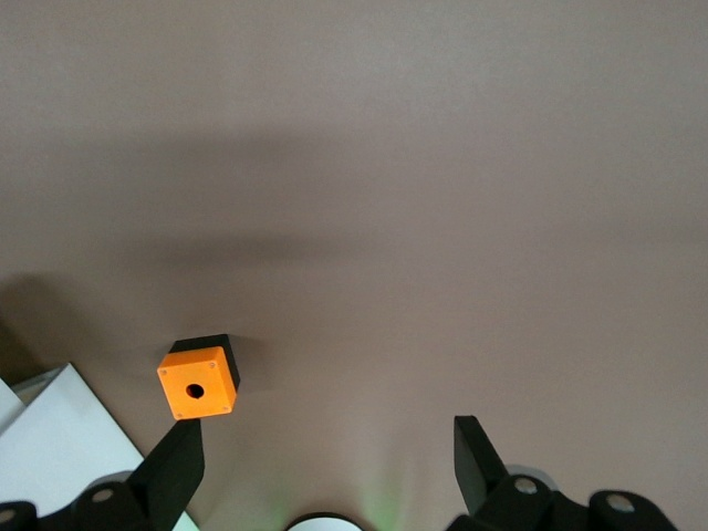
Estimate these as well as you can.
To be level with the orange box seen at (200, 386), the gripper must still advance 357 mm.
Relative to the gripper, the orange box is on the left.
